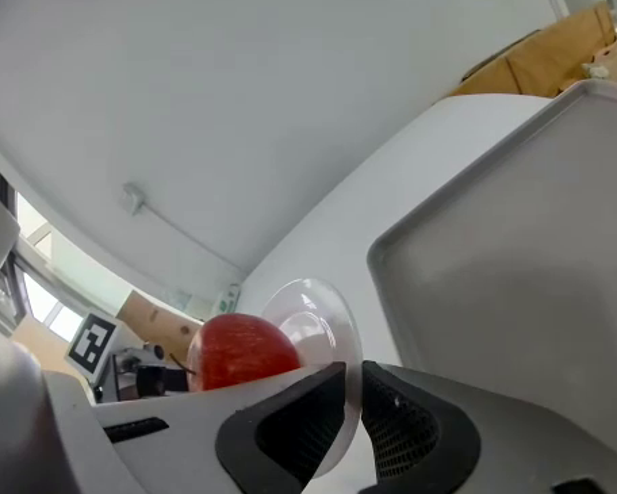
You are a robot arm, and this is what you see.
more distant of the spot at pixel (459, 114) / the spot at pixel (292, 88) ... spot at pixel (292, 88)
more remote of the spot at pixel (406, 318) and the spot at pixel (238, 242) ... spot at pixel (238, 242)
the spot at pixel (498, 106) camera range (centimetres) ... 21.5
the spot at pixel (256, 301) range from camera (centimetres) ... 51.9
the spot at pixel (214, 192) depth (from camera) (centimetres) ... 65.5
real distance the spot at pixel (406, 318) to the spot at pixel (256, 301) (centimetres) ... 43.0
